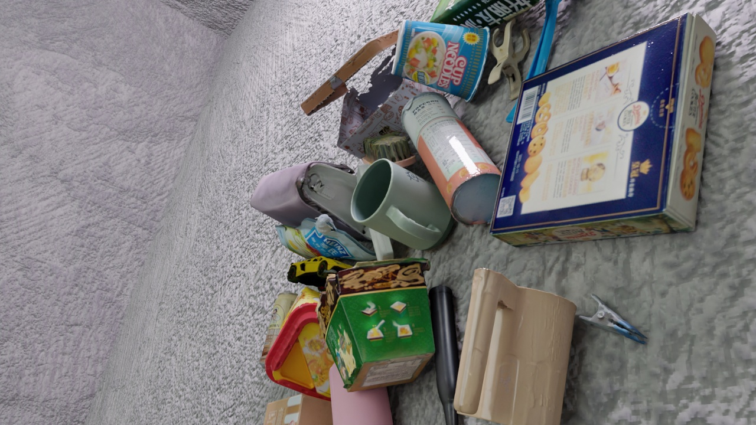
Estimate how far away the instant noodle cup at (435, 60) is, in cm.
70.5
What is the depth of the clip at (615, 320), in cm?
41.9
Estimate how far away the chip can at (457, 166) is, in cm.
65.3
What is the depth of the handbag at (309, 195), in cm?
84.6
